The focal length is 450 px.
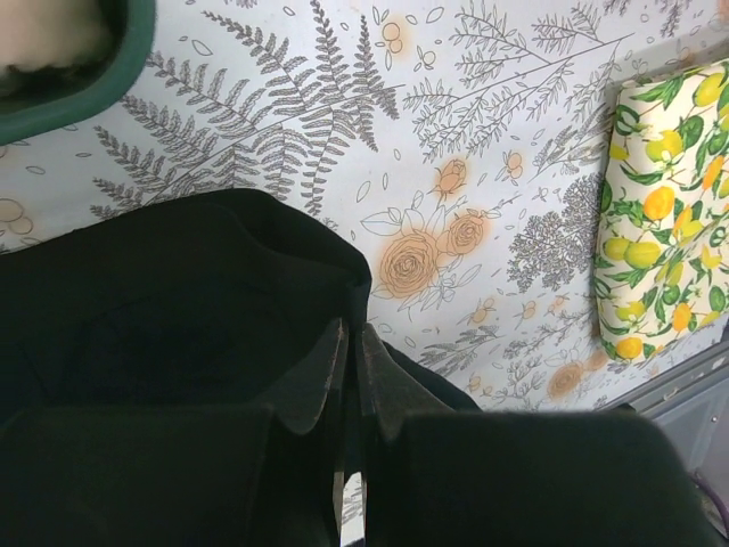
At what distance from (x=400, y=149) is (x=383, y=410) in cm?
18.3

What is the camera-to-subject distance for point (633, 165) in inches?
10.93

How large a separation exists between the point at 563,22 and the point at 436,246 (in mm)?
140

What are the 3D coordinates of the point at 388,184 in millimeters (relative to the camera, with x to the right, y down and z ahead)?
(18, -50, 240)

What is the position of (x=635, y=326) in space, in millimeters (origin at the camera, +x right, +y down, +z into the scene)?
(218, 38, 345)

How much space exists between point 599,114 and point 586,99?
0.02 metres

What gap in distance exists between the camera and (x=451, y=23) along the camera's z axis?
0.22m

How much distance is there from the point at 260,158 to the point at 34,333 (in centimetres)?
13.0

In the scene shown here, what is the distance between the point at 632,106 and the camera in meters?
0.26

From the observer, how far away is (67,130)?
0.17 m

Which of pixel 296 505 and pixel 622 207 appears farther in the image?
pixel 622 207

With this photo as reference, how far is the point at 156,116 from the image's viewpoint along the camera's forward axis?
0.18 metres

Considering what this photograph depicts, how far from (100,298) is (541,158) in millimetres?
258

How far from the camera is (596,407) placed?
43.6cm

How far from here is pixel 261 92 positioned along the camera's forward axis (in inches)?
7.70

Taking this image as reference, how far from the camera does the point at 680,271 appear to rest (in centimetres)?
35.5

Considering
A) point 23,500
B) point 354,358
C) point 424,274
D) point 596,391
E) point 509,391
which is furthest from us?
point 596,391

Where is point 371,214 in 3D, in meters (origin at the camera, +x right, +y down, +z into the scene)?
(0.009, -0.034, 0.244)

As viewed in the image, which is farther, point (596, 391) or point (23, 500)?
point (596, 391)

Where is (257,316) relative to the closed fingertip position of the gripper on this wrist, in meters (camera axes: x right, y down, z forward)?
(-0.051, 0.002, 0.089)

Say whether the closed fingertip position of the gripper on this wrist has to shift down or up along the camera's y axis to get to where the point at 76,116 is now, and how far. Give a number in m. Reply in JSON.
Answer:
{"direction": "up", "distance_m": 0.056}

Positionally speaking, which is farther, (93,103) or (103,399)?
(103,399)

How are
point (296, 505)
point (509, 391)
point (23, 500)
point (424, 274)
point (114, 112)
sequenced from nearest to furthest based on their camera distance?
point (23, 500), point (296, 505), point (114, 112), point (424, 274), point (509, 391)

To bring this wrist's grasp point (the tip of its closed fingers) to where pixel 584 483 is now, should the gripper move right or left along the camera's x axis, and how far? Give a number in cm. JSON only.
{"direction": "right", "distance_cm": 1.7}

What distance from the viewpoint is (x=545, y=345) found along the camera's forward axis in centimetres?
35.8

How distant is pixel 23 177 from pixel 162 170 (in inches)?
2.01

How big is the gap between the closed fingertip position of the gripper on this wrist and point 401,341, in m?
0.15
